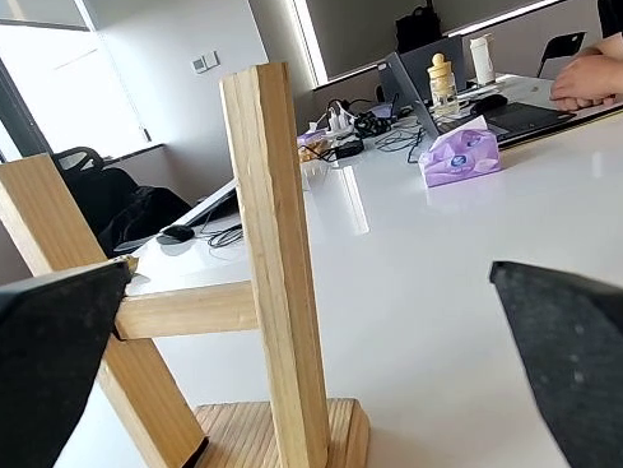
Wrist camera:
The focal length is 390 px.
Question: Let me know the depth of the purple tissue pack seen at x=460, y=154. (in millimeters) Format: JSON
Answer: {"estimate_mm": 639}

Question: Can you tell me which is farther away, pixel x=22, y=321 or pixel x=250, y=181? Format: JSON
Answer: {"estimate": "pixel x=250, y=181"}

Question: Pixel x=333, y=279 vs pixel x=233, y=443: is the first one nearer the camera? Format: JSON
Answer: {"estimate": false}

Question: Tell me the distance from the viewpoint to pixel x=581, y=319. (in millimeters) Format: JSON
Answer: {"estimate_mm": 61}

